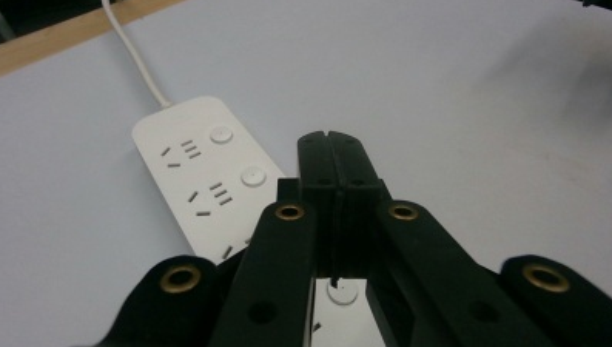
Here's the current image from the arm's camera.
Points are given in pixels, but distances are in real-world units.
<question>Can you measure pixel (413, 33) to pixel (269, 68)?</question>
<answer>Approximately 0.178 m</answer>
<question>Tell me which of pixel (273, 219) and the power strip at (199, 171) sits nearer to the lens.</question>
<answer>Pixel (273, 219)</answer>
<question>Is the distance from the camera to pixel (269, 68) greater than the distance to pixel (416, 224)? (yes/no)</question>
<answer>Yes</answer>
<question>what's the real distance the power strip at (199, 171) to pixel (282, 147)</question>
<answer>Approximately 0.077 m</answer>
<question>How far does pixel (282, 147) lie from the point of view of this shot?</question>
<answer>Approximately 0.260 m</answer>
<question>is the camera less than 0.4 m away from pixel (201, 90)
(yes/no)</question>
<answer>Yes</answer>
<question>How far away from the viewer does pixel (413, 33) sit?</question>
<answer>Approximately 0.382 m</answer>
